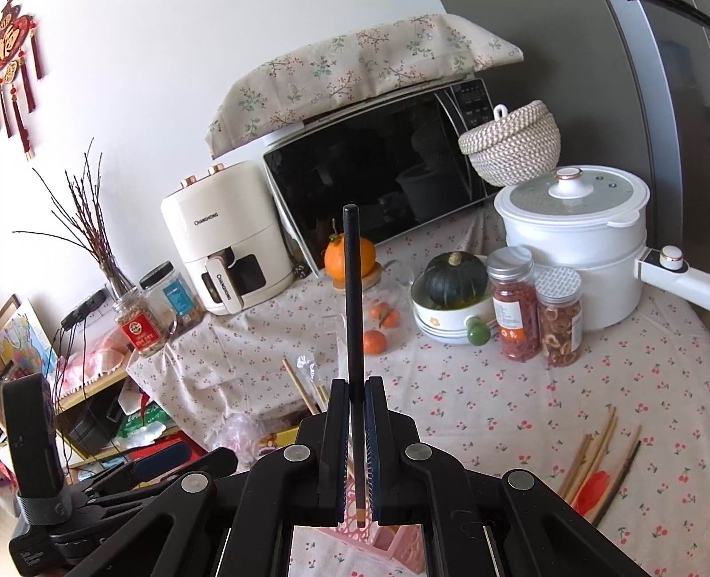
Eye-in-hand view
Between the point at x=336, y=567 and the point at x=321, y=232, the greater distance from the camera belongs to the point at x=321, y=232.
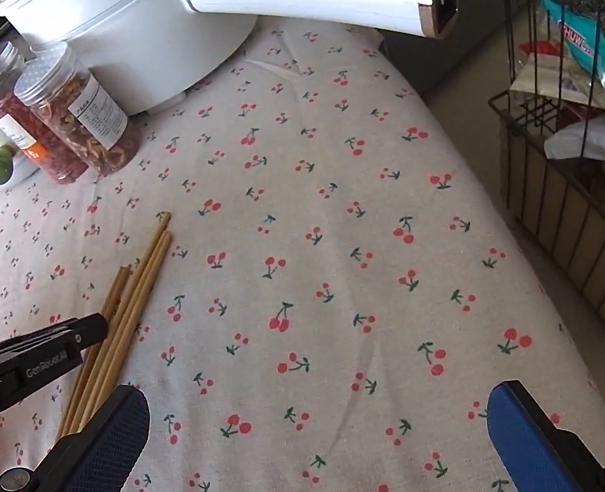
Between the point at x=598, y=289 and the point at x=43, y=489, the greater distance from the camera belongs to the point at x=598, y=289.
